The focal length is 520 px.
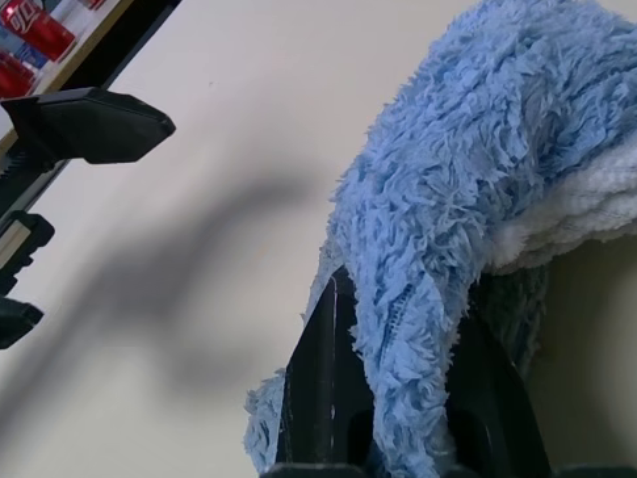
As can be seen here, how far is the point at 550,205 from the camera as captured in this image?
3.59 inches

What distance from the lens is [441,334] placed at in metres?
0.074

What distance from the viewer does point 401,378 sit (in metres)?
0.072

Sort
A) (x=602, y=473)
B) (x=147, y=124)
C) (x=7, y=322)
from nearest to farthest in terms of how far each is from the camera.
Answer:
(x=602, y=473), (x=7, y=322), (x=147, y=124)

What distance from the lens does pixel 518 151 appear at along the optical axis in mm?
83

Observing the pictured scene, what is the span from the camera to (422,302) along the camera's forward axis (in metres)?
0.074

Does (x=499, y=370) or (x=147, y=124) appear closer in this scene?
(x=499, y=370)

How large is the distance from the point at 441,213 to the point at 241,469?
121 millimetres

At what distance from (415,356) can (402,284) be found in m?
0.010

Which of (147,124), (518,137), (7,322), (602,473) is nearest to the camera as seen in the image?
(602,473)

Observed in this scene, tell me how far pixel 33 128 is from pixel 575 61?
8.00 inches

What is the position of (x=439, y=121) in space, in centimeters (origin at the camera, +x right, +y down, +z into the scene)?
(2.1, -2.1, 9.0)

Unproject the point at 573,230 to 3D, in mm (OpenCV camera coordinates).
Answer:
(49, -2, 96)

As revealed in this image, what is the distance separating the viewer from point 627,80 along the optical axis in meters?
0.086

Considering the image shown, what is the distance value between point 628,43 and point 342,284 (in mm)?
67

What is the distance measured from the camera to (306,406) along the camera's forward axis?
0.081 metres

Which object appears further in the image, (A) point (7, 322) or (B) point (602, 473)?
(A) point (7, 322)

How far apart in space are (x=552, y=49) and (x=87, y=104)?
169 mm

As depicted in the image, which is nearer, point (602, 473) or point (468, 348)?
point (602, 473)

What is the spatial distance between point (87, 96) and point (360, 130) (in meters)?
0.105

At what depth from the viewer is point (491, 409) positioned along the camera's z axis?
74mm

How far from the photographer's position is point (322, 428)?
75mm

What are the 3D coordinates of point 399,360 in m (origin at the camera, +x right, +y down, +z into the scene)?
(0.012, 0.017, 0.073)
